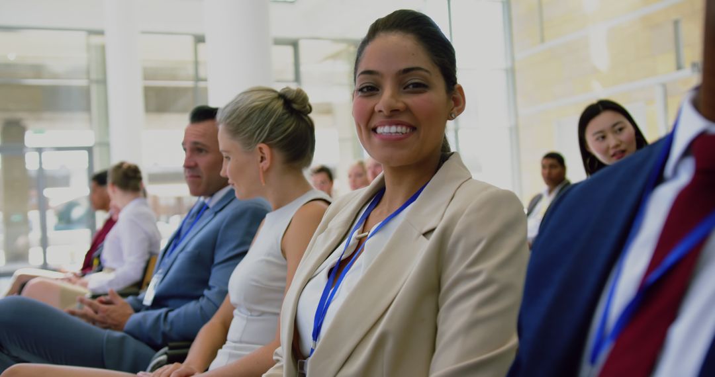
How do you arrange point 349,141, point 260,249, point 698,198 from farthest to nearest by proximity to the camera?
point 349,141, point 260,249, point 698,198

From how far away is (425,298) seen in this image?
5.01 ft

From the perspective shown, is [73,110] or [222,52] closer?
[222,52]

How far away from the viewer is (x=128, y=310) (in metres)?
3.09

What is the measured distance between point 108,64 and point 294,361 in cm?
1136

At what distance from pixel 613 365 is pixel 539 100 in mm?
15096

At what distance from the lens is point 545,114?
49.5 ft

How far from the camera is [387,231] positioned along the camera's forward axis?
5.73 feet

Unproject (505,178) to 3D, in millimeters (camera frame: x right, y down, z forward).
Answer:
(3418, -222, 16031)

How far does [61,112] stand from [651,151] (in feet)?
46.3

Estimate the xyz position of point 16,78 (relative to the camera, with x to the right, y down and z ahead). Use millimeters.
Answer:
(-6514, -2108, 13273)

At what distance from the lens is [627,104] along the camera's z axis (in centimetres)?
1270

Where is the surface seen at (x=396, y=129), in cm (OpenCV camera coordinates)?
(10, -15, 179)

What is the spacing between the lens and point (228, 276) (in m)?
2.77

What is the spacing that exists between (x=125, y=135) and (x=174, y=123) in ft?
7.92

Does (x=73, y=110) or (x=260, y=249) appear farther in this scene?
(x=73, y=110)

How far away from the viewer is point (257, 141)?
2.49 metres

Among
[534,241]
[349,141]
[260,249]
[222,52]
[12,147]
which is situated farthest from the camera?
[349,141]

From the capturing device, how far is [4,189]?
13016mm

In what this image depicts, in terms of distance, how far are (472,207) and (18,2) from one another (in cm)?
1365

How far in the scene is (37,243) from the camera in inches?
514

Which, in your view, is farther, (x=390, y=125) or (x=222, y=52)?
(x=222, y=52)

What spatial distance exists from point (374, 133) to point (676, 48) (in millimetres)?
11216
